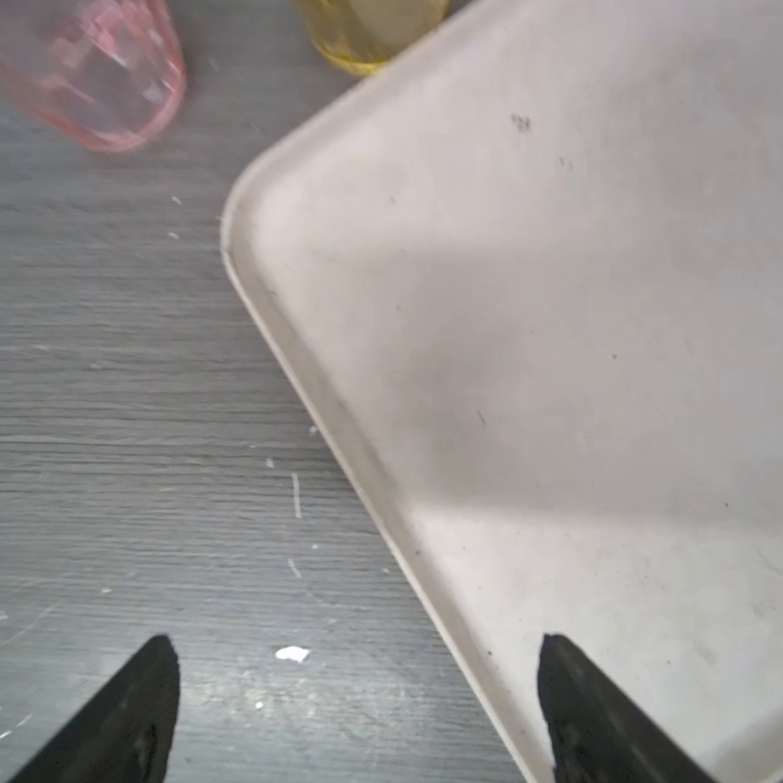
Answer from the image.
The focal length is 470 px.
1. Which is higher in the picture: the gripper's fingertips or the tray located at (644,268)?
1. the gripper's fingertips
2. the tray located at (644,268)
2
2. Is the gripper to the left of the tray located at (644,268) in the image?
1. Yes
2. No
1
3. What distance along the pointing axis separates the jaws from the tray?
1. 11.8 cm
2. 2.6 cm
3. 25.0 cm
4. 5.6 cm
1
